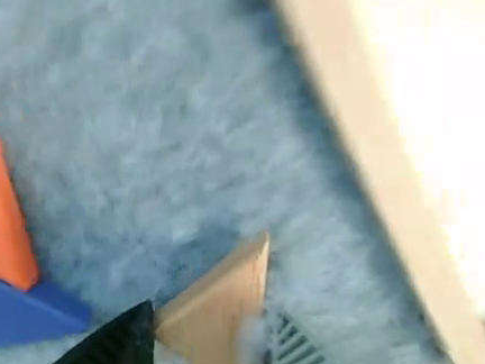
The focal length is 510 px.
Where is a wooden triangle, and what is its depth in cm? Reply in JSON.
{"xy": [202, 321], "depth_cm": 11.3}
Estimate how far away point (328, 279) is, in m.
0.120
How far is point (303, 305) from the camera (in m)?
0.124
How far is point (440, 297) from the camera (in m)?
0.112
